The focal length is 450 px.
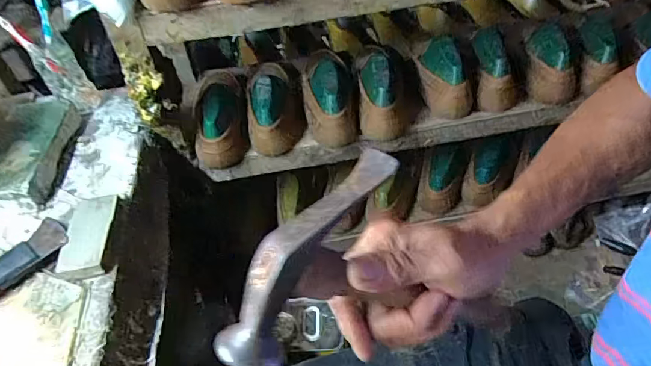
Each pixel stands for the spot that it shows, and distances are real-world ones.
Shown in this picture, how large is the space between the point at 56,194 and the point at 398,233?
1.583ft

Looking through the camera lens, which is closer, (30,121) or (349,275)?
(349,275)

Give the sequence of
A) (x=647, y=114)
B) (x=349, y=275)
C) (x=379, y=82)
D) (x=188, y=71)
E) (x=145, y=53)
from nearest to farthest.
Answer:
(x=349, y=275) < (x=647, y=114) < (x=145, y=53) < (x=379, y=82) < (x=188, y=71)

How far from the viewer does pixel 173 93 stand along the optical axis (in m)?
0.700

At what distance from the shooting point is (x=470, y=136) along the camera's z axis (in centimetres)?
79.4

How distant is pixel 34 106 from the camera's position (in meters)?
0.654

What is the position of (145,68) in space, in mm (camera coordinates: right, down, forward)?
(-240, -153, 604)

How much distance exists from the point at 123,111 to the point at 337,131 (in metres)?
0.329

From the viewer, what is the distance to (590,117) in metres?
0.376

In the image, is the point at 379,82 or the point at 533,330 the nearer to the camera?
the point at 533,330

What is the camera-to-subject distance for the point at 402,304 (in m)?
0.306

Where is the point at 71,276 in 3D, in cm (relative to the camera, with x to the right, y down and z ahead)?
(-27.0, 9.9, 48.0)

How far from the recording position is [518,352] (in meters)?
0.410

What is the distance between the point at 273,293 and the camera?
0.240 metres

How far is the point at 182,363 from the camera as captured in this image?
0.960 meters

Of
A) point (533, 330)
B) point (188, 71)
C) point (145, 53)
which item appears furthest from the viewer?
point (188, 71)

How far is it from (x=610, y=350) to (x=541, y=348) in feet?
0.207

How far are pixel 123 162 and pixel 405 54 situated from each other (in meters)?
0.525

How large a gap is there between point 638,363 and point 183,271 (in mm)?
782

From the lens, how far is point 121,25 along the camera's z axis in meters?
0.552

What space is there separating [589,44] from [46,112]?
0.905 metres

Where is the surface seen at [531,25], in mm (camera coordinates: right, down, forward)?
(400, -306, 879)

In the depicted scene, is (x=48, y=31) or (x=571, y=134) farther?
(x=48, y=31)
